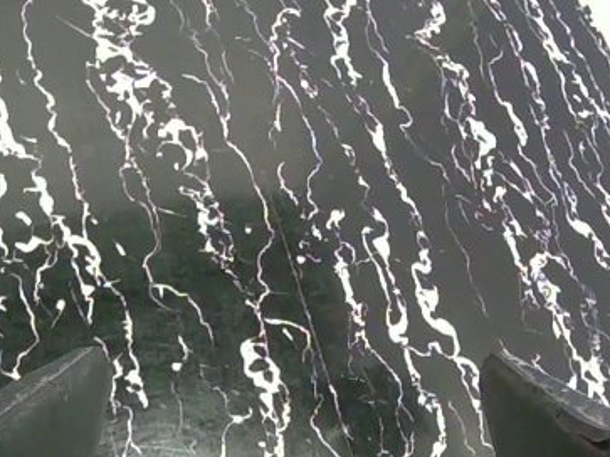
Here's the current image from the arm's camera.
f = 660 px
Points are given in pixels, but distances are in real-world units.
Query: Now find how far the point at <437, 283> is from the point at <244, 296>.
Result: 18 centimetres.
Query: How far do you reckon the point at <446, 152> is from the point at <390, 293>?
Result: 17 centimetres.
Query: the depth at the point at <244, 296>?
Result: 50 centimetres.
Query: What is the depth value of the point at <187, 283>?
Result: 49 centimetres.
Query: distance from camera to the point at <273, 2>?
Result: 63 centimetres.
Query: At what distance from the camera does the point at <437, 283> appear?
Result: 58 centimetres.
